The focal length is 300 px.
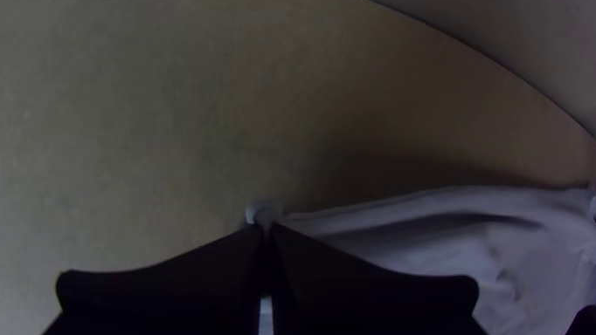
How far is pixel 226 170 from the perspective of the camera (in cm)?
16.6

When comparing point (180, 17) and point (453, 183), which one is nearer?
point (180, 17)

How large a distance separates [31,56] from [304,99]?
20.0cm

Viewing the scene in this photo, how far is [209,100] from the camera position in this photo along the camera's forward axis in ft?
0.56

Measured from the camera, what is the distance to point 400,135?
201mm

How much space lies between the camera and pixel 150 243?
0.488 feet

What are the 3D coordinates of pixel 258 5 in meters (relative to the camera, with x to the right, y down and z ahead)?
(-0.026, -0.113, 0.188)

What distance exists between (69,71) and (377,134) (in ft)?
0.69

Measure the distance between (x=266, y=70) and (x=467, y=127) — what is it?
0.568 ft

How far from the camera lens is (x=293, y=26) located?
7.57 inches

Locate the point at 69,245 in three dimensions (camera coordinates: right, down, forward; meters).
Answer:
(-0.130, 0.048, 0.134)

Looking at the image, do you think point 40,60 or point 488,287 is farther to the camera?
point 488,287

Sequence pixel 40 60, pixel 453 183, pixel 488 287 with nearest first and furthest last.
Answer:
pixel 40 60 → pixel 488 287 → pixel 453 183

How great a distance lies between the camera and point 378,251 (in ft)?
0.51

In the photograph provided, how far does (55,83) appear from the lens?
144 millimetres

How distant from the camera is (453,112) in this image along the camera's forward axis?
22.3 cm

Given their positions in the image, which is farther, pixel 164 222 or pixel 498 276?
pixel 498 276

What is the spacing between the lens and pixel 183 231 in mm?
155

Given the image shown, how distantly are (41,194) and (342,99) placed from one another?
7.93 inches

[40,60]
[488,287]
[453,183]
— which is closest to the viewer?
[40,60]

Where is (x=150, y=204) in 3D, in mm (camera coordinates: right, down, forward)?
(-80, 21, 152)

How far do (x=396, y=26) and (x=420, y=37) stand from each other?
0.03m

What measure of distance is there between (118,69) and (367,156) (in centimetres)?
16.8
